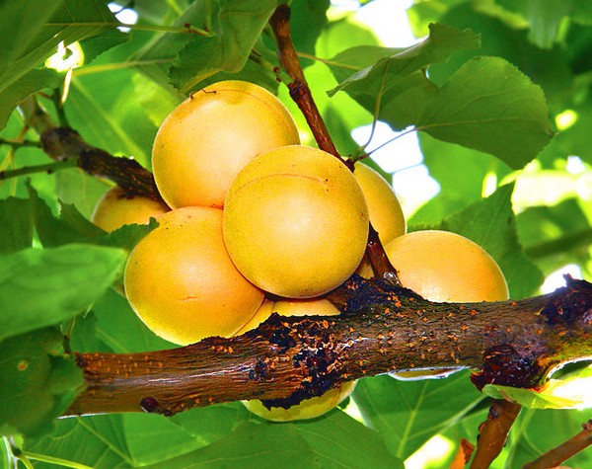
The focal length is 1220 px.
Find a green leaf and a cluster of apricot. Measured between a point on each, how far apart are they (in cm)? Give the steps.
Green leaf: at (406, 58), depth ≈ 38.0 cm
Cluster of apricot: at (267, 229), depth ≈ 34.0 cm
Difference in the image plane ≈ 6.8 cm
Depth difference = 38.0 − 34.0 = 4.0 cm
Straight-line distance = √(difference in the image plane² + depth difference²) = √(6.8² + 4.0²) = 7.9 cm
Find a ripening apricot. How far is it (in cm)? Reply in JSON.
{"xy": [295, 222], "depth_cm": 33.8}
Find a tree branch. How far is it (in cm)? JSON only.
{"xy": [319, 125], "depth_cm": 37.7}
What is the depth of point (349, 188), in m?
0.350
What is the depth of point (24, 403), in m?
0.306
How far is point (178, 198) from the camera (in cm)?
37.8
